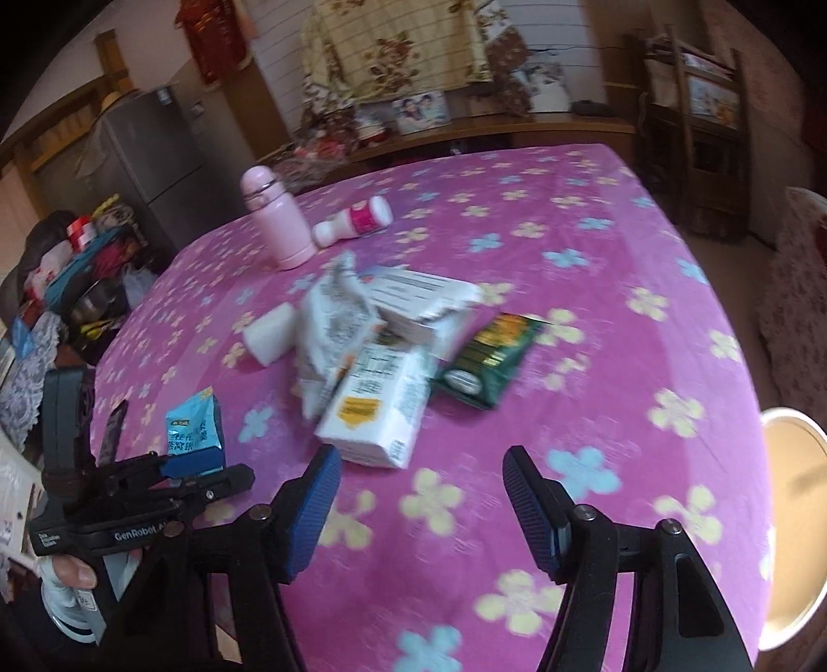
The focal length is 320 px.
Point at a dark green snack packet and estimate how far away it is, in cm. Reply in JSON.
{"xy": [486, 362], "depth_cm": 20.5}
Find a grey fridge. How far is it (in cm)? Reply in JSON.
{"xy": [179, 192], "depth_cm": 123.2}
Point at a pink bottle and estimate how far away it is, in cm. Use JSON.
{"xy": [282, 225], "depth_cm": 38.8}
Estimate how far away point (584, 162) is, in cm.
44.3
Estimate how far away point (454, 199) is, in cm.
43.6
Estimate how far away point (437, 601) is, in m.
0.136
